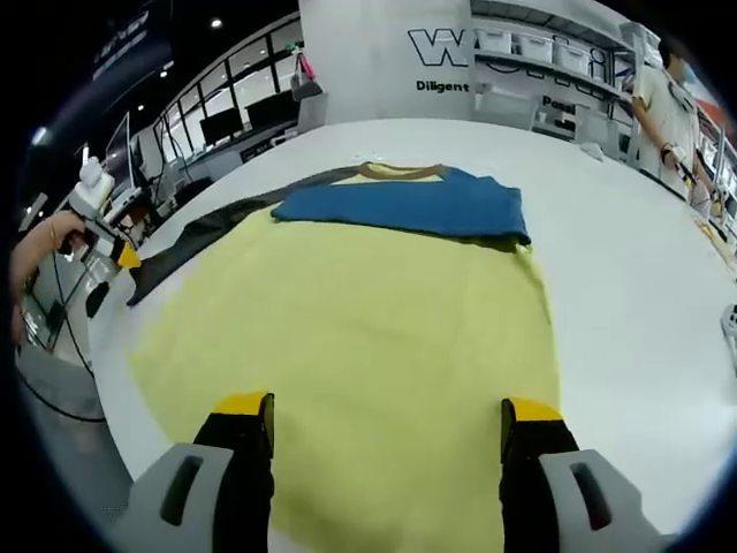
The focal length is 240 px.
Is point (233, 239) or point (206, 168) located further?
point (206, 168)

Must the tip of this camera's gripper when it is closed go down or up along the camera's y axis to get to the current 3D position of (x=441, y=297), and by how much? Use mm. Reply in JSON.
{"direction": "up", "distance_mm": 49}

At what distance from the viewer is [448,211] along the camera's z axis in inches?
9.32

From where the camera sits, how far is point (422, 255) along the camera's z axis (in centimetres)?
20.0

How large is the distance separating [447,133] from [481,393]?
0.677 m

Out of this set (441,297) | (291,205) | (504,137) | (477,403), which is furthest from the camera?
(504,137)

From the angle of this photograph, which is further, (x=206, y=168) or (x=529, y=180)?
(x=206, y=168)

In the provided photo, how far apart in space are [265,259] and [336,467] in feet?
0.648

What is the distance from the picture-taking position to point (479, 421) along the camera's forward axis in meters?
0.107

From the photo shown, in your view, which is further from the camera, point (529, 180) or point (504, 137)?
point (504, 137)

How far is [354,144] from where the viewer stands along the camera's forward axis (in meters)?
0.530

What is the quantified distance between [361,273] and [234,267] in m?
0.143

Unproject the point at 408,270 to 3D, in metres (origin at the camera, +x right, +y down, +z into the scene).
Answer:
(0.021, -0.015, 0.191)

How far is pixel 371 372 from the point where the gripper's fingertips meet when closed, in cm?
2.0

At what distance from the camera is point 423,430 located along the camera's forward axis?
0.359 feet

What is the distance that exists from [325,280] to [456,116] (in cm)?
255.4

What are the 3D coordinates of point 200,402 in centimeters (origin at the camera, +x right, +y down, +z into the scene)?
(-13.0, 8.2, 12.4)

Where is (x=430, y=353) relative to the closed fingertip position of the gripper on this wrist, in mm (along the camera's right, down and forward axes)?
(17, -17, 12)

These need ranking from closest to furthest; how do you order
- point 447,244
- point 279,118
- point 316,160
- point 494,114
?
point 447,244 < point 316,160 < point 494,114 < point 279,118

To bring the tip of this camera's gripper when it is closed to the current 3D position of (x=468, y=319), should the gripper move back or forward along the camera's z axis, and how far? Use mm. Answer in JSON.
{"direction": "forward", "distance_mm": 25}

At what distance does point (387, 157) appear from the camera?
0.411 metres

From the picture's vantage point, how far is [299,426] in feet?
0.378

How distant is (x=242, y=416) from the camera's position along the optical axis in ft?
0.254

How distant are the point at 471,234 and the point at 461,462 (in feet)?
0.586

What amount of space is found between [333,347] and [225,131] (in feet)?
10.196

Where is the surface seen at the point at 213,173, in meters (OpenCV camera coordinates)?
(-1.617, -1.111, 1.727)

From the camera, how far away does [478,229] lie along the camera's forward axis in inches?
8.06
